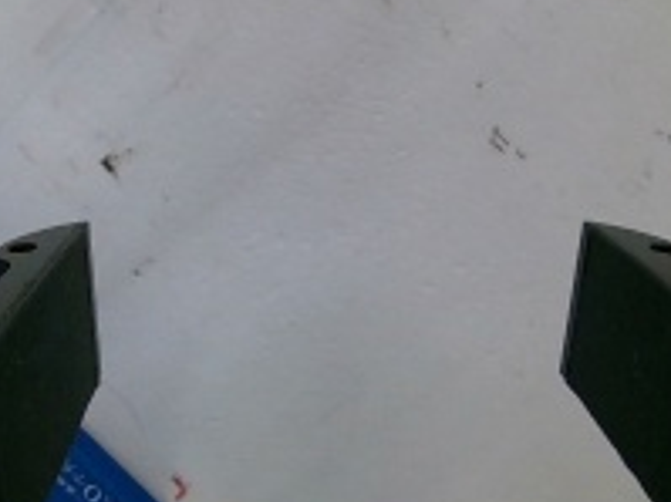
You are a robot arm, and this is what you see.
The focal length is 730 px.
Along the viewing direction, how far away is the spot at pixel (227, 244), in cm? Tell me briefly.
The depth of the spot at pixel (227, 244) is 28.1 centimeters.
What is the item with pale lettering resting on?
the whitish surface
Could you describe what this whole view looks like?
The camera looks onto a pale, whitish surface with a few dark scuffs and specks and a small red mark near the bottom. Two dark gripper fingers come in from the left and right edges. Part of a blue object with pale lettering pokes in at the bottom left.
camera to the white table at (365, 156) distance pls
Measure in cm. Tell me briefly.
The distance between the lens and the white table at (365, 156) is 27.5 centimeters.
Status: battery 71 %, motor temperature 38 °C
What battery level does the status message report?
71 %
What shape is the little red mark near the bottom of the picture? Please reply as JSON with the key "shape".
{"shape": "hook-like"}
